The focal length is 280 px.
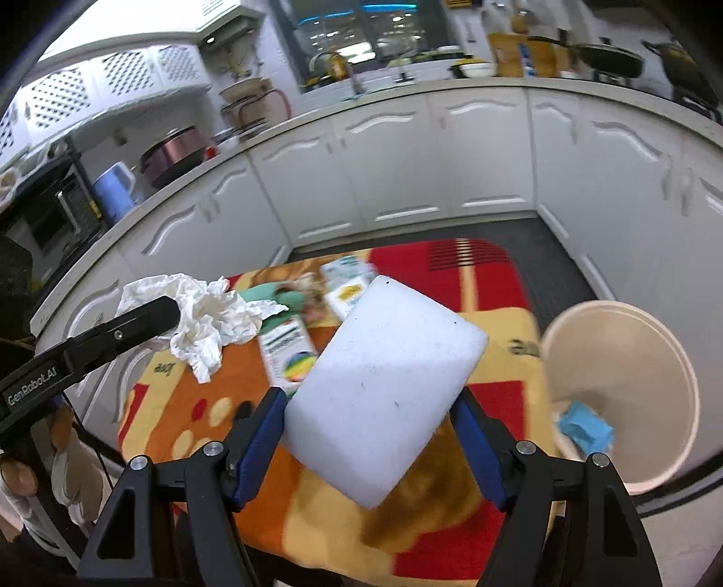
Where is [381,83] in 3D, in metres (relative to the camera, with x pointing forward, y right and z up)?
(1.168, 0.102, 1.363)

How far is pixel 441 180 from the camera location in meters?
1.182

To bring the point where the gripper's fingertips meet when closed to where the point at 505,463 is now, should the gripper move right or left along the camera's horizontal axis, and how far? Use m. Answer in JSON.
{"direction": "right", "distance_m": 0.039}

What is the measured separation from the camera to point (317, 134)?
3.535 ft

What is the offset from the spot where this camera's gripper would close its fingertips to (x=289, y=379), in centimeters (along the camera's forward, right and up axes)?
(11.4, -6.8, -1.7)

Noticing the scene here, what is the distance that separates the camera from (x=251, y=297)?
11.96 inches

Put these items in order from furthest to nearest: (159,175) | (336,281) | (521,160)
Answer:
(521,160) > (159,175) > (336,281)

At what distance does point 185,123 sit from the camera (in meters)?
1.139

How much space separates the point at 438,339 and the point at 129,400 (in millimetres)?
518

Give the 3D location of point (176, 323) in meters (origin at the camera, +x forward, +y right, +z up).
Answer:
(0.116, -0.092, -0.001)

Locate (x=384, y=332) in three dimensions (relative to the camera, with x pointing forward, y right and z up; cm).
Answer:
(10.7, 0.8, -0.4)

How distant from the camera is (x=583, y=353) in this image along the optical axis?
33.5 cm

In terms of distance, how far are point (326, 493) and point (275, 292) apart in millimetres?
204

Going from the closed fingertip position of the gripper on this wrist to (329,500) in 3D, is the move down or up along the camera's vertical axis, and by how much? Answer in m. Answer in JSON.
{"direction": "down", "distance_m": 0.101}

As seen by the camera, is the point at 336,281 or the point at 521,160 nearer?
the point at 336,281

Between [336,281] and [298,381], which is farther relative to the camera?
[336,281]

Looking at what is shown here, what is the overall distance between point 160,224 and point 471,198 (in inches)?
53.09

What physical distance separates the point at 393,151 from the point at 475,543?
4.420 ft

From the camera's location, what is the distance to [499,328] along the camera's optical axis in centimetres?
24.4

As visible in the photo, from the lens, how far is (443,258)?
0.342 meters

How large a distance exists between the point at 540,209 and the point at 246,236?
1432 millimetres

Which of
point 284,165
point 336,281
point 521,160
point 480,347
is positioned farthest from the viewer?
point 284,165

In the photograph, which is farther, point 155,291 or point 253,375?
point 253,375

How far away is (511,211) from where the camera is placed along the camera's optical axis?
121.3 centimetres

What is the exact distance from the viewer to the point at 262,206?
1296 millimetres

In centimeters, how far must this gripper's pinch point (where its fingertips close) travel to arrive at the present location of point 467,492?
11.2

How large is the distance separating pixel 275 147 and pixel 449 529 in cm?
148.5
